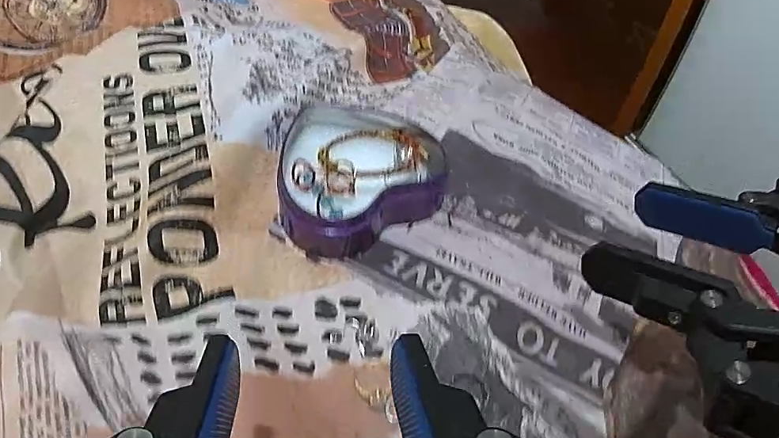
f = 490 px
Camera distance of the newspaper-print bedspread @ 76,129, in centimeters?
30.4 cm
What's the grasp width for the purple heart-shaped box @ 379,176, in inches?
3.8 in
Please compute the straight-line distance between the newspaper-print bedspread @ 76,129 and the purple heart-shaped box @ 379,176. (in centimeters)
20.8 cm
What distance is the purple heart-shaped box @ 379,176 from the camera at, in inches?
10.7 in
